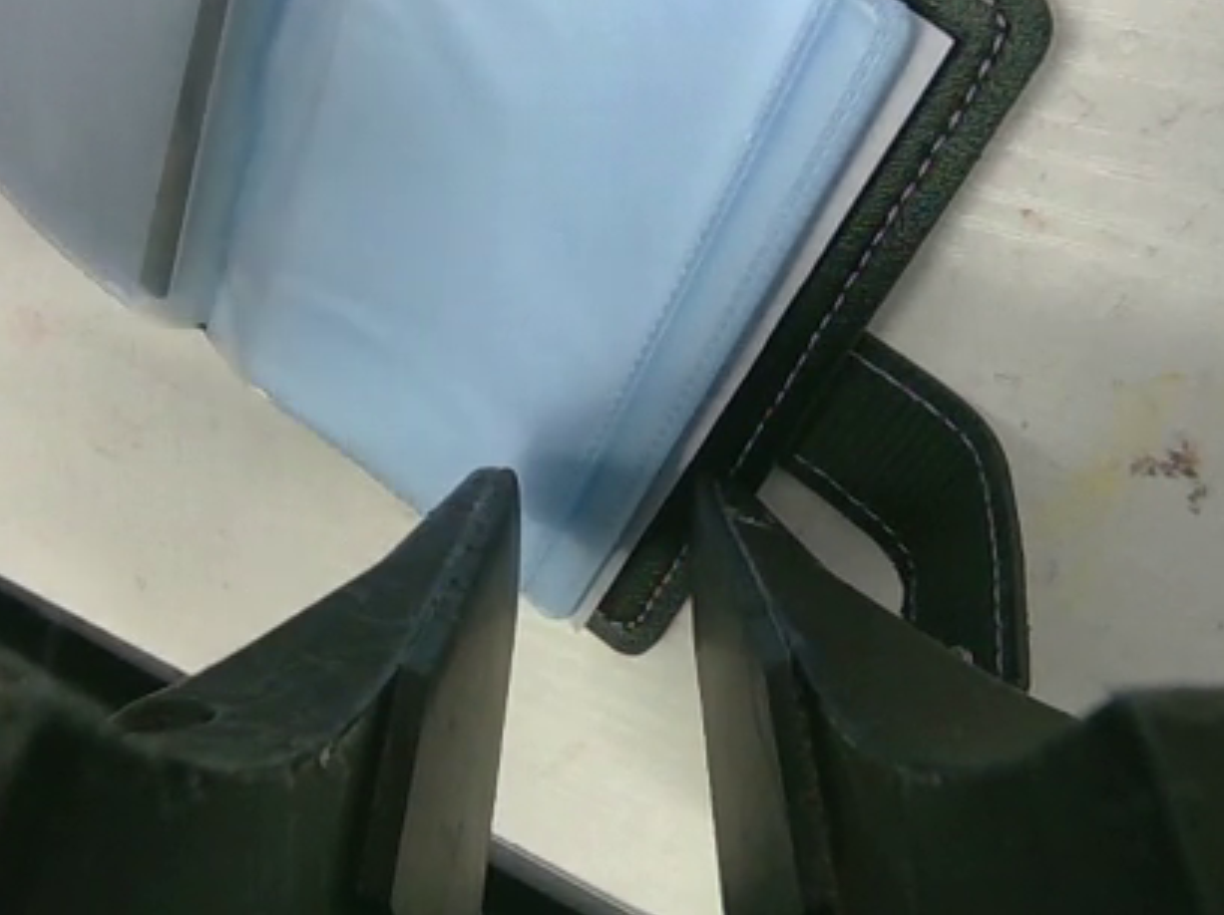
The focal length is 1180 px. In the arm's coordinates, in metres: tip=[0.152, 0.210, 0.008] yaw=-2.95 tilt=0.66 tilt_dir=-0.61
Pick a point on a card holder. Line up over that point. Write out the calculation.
Card holder: pixel (498, 121)
Spot straight below the gripper: (608, 493)
Error right in the picture ≈ -0.014 m
Error up in the picture ≈ 0.047 m
Picture right, in the arm's axes = (cos(yaw), sin(yaw)) = (cos(-2.95), sin(-2.95)) = (-0.982, -0.190)
Picture up, in the arm's axes = (-sin(yaw), cos(yaw)) = (0.190, -0.982)
Move = error right × picture right + error up × picture up = -0.014 × (-0.982, -0.190) + 0.047 × (0.190, -0.982) = (0.023, -0.043) m
New position = tip + move = (0.152, 0.210) + (0.023, -0.043) = (0.175, 0.167) m
Length of the move = √(0.023² + (-0.043)²) = 0.049 m
Lined up to begin with (within 0.02 m)? 0.049 ≥ 0.02, so no
